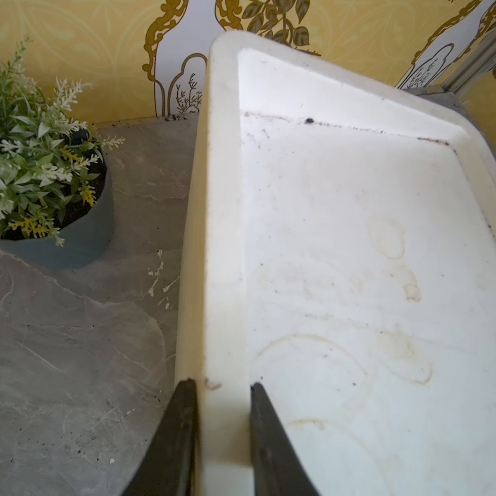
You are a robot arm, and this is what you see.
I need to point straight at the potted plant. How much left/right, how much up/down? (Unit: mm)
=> 151 mm left, then 42 mm up
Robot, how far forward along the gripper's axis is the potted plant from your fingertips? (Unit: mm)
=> About 135 mm
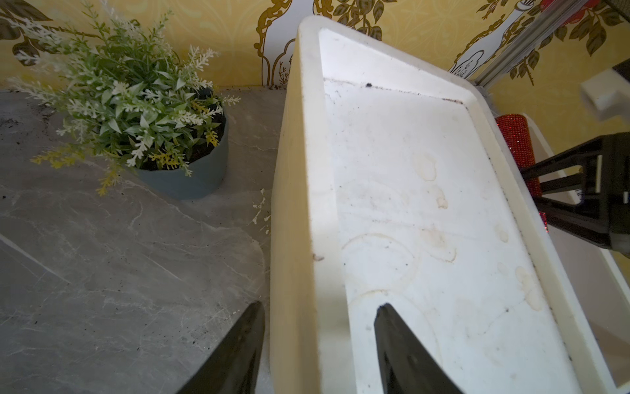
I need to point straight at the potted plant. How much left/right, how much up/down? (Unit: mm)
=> 161 mm left, then 51 mm up
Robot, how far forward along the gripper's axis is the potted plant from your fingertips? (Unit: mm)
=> About 154 mm
